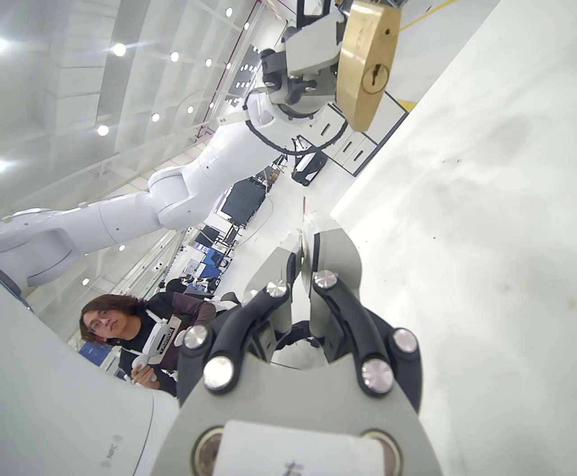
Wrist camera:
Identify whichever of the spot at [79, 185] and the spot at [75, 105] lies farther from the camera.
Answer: the spot at [79, 185]
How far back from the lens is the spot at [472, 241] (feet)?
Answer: ~0.6 ft
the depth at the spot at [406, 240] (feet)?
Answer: ~0.9 ft
